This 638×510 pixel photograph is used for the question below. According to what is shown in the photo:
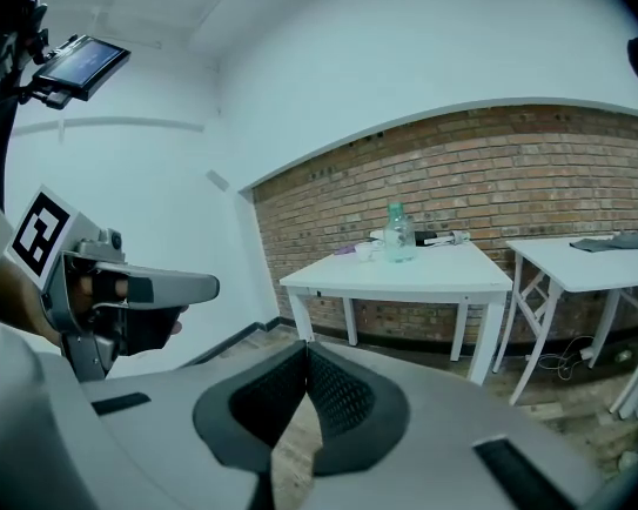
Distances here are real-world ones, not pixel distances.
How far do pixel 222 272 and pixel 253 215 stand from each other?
612mm

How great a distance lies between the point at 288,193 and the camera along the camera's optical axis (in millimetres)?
1365

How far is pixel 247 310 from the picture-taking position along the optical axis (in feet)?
5.459

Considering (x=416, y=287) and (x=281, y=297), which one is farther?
(x=281, y=297)

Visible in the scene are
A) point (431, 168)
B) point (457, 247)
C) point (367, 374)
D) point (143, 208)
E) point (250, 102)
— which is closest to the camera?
point (367, 374)

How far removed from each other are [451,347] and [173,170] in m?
2.432

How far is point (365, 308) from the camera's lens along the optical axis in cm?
123.0

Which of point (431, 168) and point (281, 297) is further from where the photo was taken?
point (281, 297)

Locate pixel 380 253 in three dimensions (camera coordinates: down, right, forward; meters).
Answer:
(-0.009, 0.309, 0.873)

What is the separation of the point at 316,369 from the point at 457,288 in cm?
48.3

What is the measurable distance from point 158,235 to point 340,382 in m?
1.562

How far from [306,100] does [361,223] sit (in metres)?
0.907

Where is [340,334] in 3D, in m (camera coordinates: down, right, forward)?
(0.663, 0.182, 1.405)

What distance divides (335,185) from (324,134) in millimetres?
328

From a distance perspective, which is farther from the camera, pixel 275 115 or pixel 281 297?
pixel 281 297

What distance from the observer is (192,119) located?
1.167 metres

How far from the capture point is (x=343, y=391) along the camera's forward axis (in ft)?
0.233

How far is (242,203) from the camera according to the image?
1539mm

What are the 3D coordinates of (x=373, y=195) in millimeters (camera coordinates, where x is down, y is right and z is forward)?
(-358, 329, 1024)

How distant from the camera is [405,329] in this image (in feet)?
3.597

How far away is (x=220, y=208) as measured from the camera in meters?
1.468

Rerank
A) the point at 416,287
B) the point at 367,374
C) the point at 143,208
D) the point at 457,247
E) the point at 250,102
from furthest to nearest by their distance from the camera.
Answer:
the point at 250,102 > the point at 143,208 > the point at 457,247 > the point at 416,287 > the point at 367,374

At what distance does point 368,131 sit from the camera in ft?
2.765
